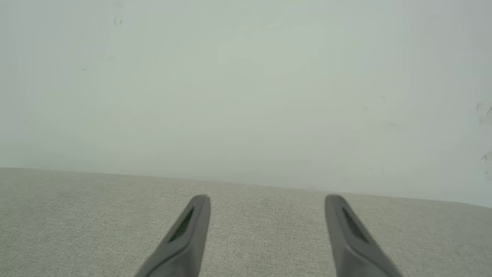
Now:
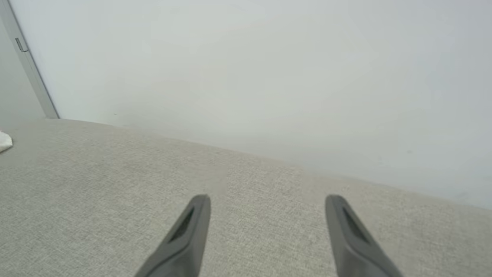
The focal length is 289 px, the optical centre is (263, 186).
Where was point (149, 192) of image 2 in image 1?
[86, 208]
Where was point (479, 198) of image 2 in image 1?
[322, 187]
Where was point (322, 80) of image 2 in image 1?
[207, 119]
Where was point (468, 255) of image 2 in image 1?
[290, 210]
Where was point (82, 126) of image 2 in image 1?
[2, 170]
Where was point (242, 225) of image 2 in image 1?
[159, 216]
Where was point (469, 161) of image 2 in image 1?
[310, 164]
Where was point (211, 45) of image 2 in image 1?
[117, 96]
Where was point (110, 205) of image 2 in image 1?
[58, 220]
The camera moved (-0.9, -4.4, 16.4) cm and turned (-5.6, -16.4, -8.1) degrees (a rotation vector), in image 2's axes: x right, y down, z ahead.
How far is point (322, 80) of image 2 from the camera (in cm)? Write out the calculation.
In image 1: (207, 119)
Lens distortion: small
Without the rotation = (207, 119) rotated by (5.6, 16.4, 8.1) degrees = (302, 88)
Disparity in x = 302 − 322 = -20 px
Pixels from centre = 302 − 263 = 39 px
Depth = (focal length × move right − pixels from centre × move ahead) ÷ disparity = (289 × (-0.9) − 39 × 16.4) ÷ (-20) = (-260.1 − 639.6) ÷ (-20) = -899.7 ÷ (-20) = 45.0 cm
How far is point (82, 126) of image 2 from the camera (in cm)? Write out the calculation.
In image 1: (2, 170)
Lens distortion: too large to triangulate
Estimated depth ≈ 50.0 cm
